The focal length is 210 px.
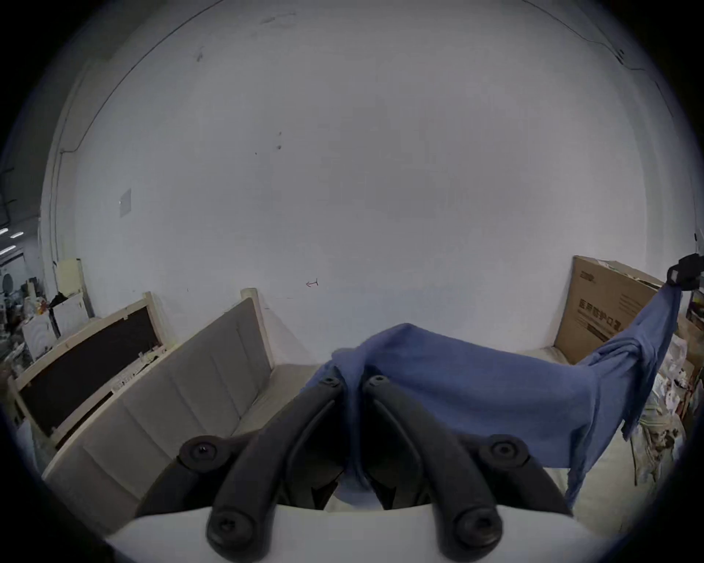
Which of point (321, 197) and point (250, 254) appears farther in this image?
point (250, 254)

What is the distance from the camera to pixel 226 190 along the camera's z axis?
2.318 ft

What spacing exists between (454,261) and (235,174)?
36.34 inches

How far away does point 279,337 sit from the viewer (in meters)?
0.879

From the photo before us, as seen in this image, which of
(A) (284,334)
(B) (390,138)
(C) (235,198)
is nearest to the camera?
(B) (390,138)

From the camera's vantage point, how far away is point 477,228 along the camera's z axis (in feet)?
2.184

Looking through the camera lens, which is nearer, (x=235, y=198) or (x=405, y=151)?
(x=405, y=151)

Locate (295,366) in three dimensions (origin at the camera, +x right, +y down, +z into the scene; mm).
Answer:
(-259, 386, 886)

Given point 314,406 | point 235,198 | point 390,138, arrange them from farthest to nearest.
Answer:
point 235,198, point 390,138, point 314,406

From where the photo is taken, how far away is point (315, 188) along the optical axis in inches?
26.96

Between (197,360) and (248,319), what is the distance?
0.298 meters

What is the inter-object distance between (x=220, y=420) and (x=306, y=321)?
51.0 cm

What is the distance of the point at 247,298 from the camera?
76.0cm

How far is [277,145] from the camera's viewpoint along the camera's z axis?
642 mm

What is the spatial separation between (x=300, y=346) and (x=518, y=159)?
121.7 cm

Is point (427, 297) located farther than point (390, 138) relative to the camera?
Yes

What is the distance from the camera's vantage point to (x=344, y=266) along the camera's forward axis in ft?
2.489

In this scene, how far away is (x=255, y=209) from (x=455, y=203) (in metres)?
0.745

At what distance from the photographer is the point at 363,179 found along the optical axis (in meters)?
0.660

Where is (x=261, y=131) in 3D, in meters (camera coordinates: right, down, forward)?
(-0.354, -0.593, 0.625)

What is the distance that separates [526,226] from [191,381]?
1259 millimetres

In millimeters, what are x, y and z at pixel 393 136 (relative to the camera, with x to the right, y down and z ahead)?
(143, -506, 602)

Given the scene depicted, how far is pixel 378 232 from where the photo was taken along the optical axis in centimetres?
71.2
